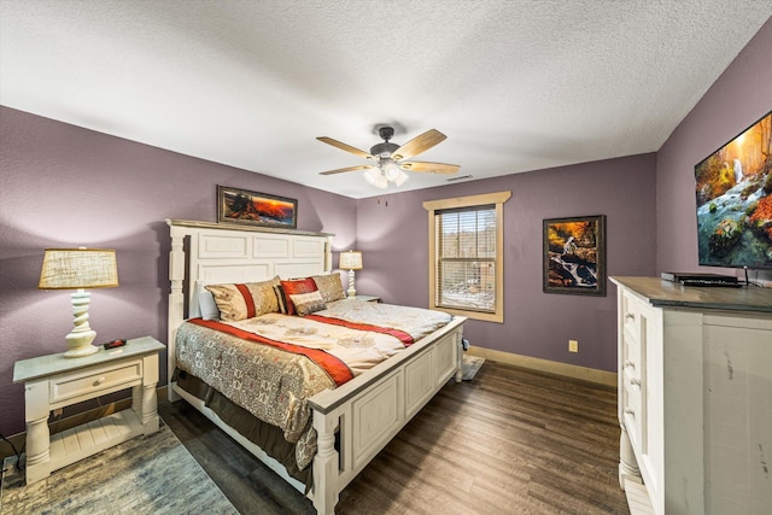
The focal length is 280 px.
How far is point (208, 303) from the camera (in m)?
2.756
